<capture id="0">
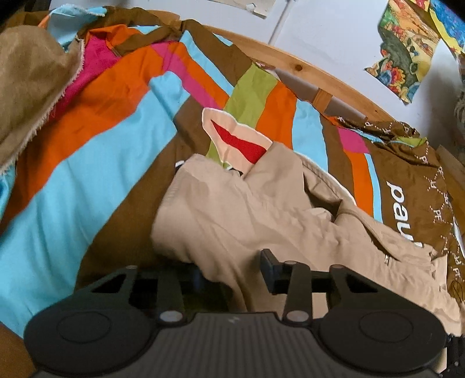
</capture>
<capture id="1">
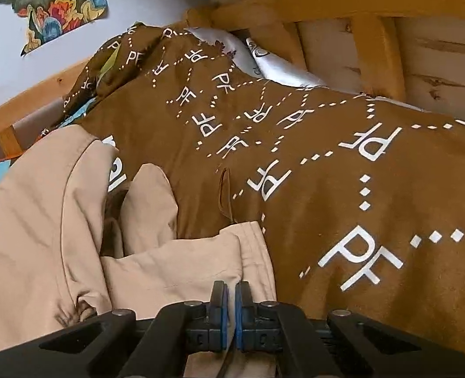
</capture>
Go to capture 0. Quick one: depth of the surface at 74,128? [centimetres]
roughly 14.9 cm
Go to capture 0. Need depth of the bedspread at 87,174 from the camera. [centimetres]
roughly 15.2 cm
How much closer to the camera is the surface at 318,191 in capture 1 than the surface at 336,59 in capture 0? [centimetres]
34.6 cm
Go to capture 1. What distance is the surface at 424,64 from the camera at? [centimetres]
roughly 26.4 cm
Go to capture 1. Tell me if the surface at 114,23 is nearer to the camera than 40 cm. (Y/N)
N
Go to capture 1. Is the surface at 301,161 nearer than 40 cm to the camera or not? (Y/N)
Y
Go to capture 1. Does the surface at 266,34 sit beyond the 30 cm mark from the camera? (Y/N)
Y
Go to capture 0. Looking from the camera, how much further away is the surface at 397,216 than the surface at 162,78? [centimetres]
roughly 15.1 cm
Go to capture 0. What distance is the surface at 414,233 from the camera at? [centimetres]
roughly 39.0 cm
